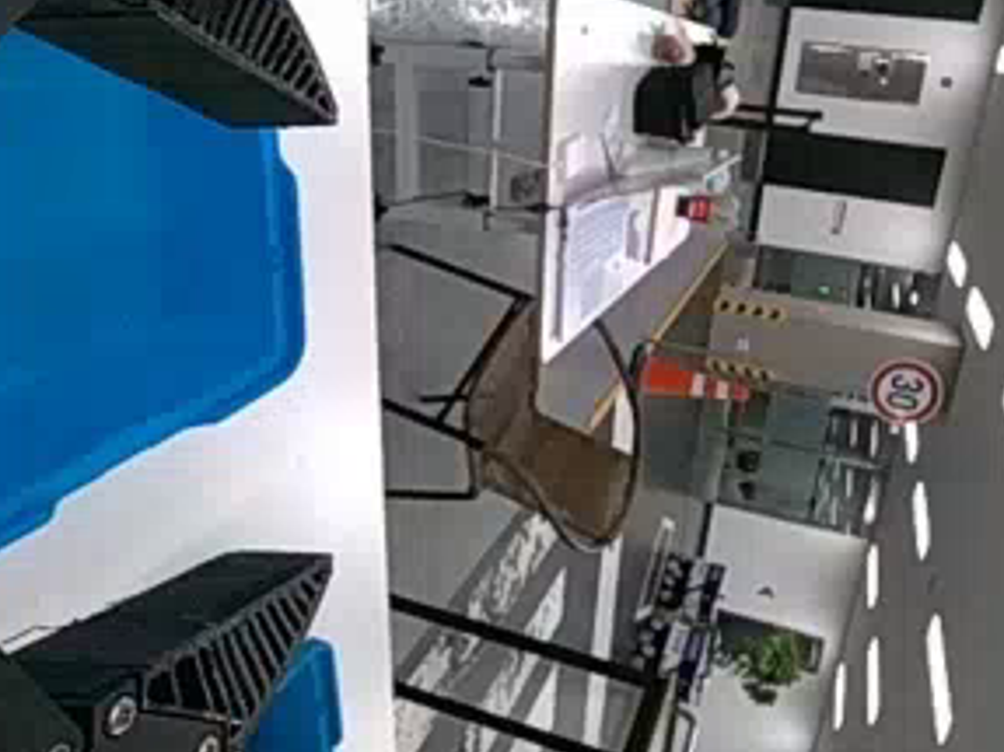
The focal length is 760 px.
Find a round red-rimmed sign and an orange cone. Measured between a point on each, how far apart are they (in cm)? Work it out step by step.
Round red-rimmed sign: pixel (904, 386), depth ≈ 484.3 cm
Orange cone: pixel (673, 382), depth ≈ 513.0 cm
Gap across the image ≈ 145.7 cm
Depth gap = 513.0 - 484.3 = 28.7 cm
Distance = √(gap across the image² + depth gap²) = √(145.7² + 28.7²) = 148.5 cm
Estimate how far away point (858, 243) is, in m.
9.727
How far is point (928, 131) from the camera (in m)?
8.949
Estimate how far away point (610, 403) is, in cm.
507.9
